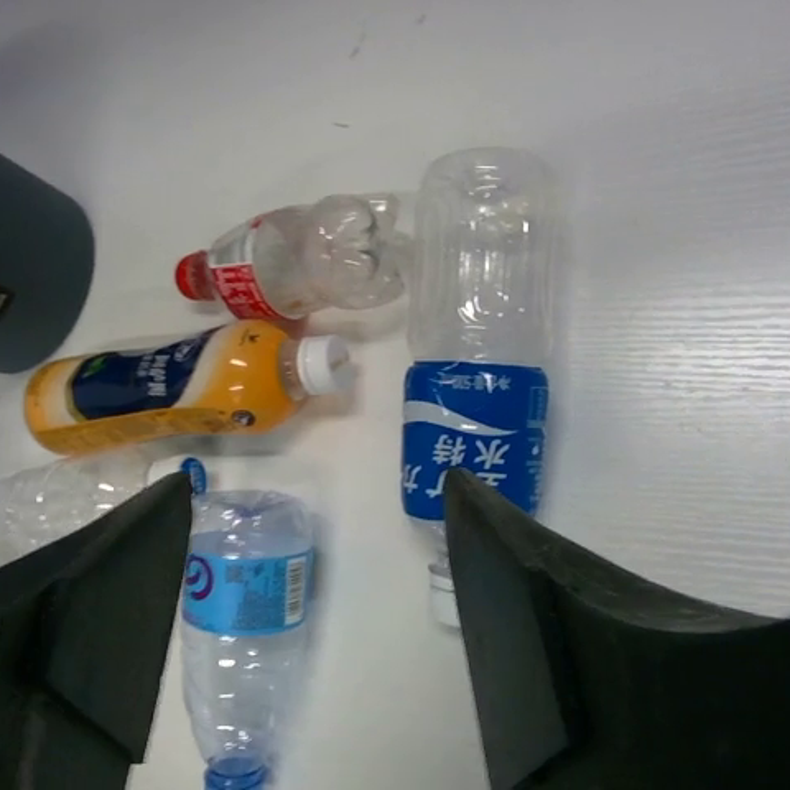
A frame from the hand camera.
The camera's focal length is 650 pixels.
Prompt: In a mirror-image copy of this picture, where would the blue-labelled bottle @ 486,221 be relative to the orange bottle @ 236,377: left or right?
Response: left

Prompt: Suppose the blue-labelled bottle @ 486,221 leans over sideways onto the orange bottle @ 236,377. Which side of the blue-labelled bottle @ 486,221 should be propped, left or right, camera's view?
Response: left

